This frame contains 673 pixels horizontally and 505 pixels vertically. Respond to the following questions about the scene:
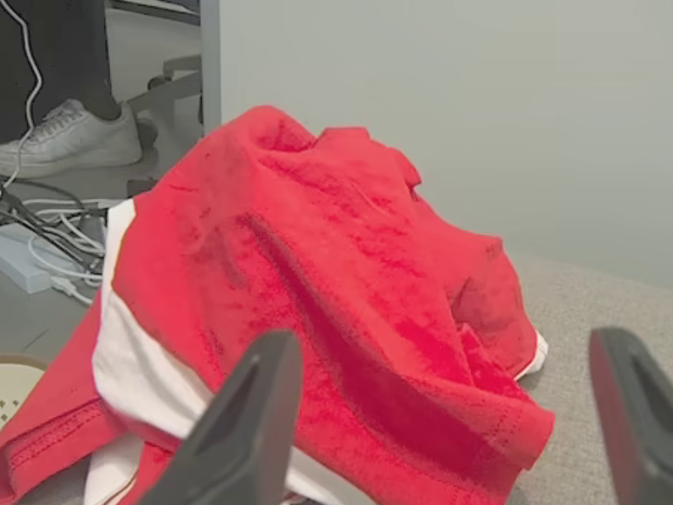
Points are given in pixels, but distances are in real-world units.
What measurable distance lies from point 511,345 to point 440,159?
0.528 m

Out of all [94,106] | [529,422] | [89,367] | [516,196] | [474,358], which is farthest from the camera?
[94,106]

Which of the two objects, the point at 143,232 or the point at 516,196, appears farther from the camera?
the point at 516,196

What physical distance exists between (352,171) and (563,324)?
7.46 inches

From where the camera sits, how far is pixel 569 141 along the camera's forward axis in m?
0.764

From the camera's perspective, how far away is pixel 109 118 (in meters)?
1.689

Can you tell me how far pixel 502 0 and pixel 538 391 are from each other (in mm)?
511

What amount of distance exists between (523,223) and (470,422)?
2.003ft

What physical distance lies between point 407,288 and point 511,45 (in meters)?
0.548

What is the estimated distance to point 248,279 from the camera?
0.283 metres

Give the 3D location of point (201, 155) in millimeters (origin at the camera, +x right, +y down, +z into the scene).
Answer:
(-59, -44, 349)

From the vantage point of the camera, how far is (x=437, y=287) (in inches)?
11.54

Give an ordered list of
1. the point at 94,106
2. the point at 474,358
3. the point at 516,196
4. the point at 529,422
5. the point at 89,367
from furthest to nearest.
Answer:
1. the point at 94,106
2. the point at 516,196
3. the point at 89,367
4. the point at 474,358
5. the point at 529,422

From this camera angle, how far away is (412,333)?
27.2cm

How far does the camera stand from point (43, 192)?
5.111 ft

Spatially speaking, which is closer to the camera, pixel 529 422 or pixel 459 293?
pixel 529 422

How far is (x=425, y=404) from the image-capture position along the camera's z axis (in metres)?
0.251

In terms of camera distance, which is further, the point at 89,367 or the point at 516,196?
the point at 516,196

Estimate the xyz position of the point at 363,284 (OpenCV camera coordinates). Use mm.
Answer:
(11, 12, 277)

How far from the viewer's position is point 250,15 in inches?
35.17

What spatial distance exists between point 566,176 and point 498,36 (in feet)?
0.542

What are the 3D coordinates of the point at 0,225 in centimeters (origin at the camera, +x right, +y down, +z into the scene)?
(-58.1, -4.6, 140.1)

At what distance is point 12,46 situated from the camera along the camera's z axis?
5.063ft
